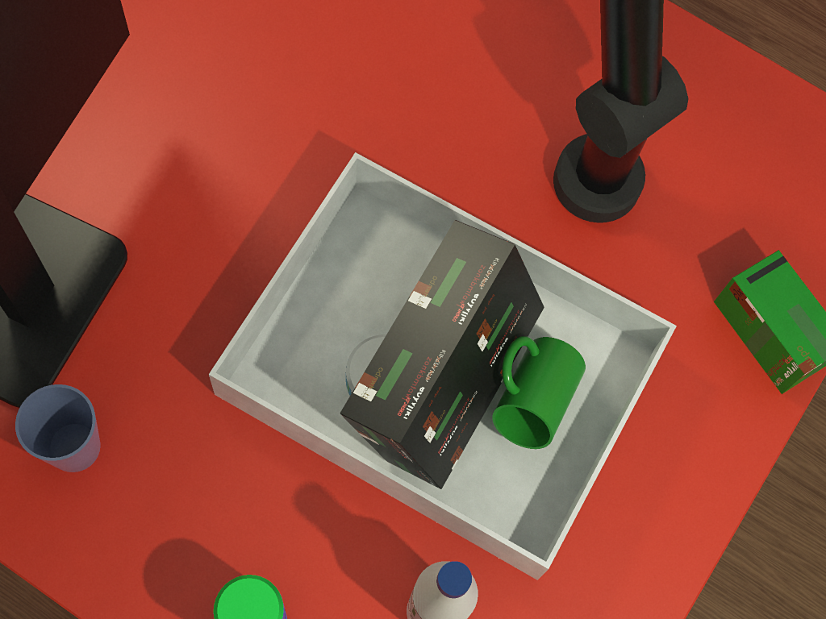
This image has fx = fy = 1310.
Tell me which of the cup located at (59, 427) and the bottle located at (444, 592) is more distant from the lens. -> The cup.
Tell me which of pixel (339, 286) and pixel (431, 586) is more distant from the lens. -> Pixel (339, 286).
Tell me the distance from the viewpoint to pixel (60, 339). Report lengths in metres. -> Roughly 1.43 metres.
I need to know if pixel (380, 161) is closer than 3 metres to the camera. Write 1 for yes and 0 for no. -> 1
